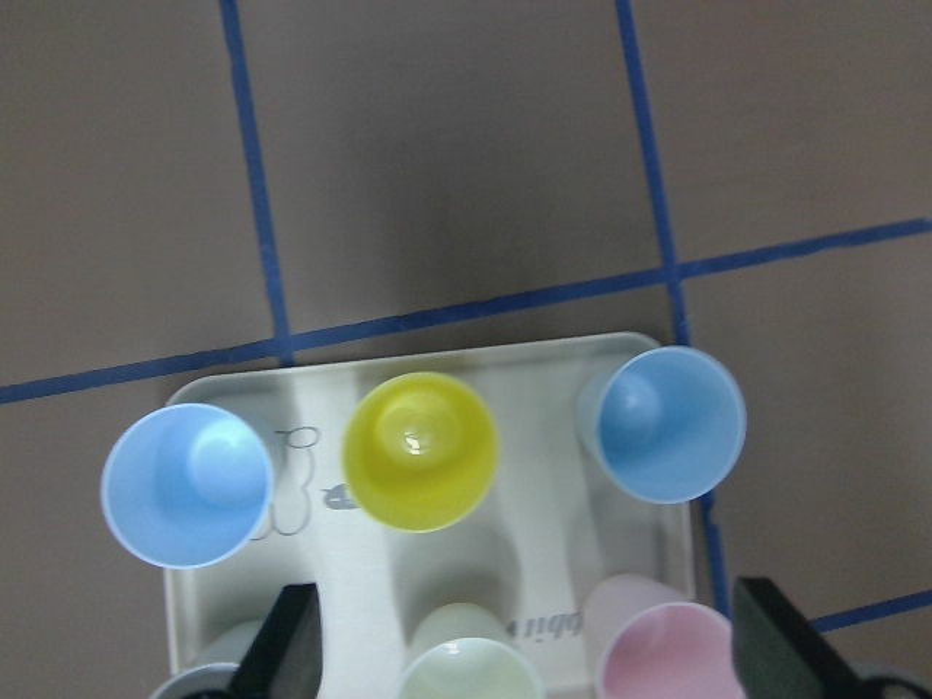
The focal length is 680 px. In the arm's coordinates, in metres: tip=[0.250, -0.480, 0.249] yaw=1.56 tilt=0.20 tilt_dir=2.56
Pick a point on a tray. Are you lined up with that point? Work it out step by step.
Tray: at (551, 530)
Spot straight below the gripper: (457, 481)
Gap right in the picture ≈ 0.060 m
Gap up in the picture ≈ -0.039 m
Picture right, in the arm's axes = (cos(yaw), sin(yaw)) = (cos(1.56), sin(1.56)) = (0.011, 1.000)
Picture up, in the arm's axes = (-sin(yaw), cos(yaw)) = (-1.000, 0.011)
Move = gap right × picture right + gap up × picture up = 0.060 × (0.011, 1.000) + (-0.039) × (-1.000, 0.011) = (0.040, 0.060) m
Goal = tip + move = (0.250, -0.480) + (0.040, 0.060) = (0.290, -0.420) m
Distance to move = √(0.040² + 0.060²) = 0.072 m
Lined up (within 0.02 m)? 0.072 ≥ 0.02, so no
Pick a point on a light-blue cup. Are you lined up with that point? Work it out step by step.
Light-blue cup: at (185, 484)
Spot straight below the gripper: (457, 481)
Gap right in the picture ≈ -0.151 m
Gap up in the picture ≈ -0.002 m
Picture right, in the arm's axes = (cos(yaw), sin(yaw)) = (cos(1.56), sin(1.56)) = (0.011, 1.000)
Picture up, in the arm's axes = (-sin(yaw), cos(yaw)) = (-1.000, 0.011)
Move = gap right × picture right + gap up × picture up = -0.151 × (0.011, 1.000) + (-0.002) × (-1.000, 0.011) = (0.000, -0.151) m
Goal = tip + move = (0.250, -0.480) + (0.000, -0.151) = (0.250, -0.631) m
Distance to move = √(0.000² + (-0.151)²) = 0.151 m
Lined up (within 0.02 m)? 0.151 ≥ 0.02, so no
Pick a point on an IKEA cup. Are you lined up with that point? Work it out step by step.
IKEA cup: at (656, 644)
Spot straight below the gripper: (457, 481)
Gap right in the picture ≈ 0.113 m
Gap up in the picture ≈ -0.100 m
Picture right, in the arm's axes = (cos(yaw), sin(yaw)) = (cos(1.56), sin(1.56)) = (0.011, 1.000)
Picture up, in the arm's axes = (-sin(yaw), cos(yaw)) = (-1.000, 0.011)
Move = gap right × picture right + gap up × picture up = 0.113 × (0.011, 1.000) + (-0.100) × (-1.000, 0.011) = (0.101, 0.112) m
Goal = tip + move = (0.250, -0.480) + (0.101, 0.112) = (0.351, -0.368) m
Distance to move = √(0.101² + 0.112²) = 0.151 m
Lined up (within 0.02 m)? 0.151 ≥ 0.02, so no
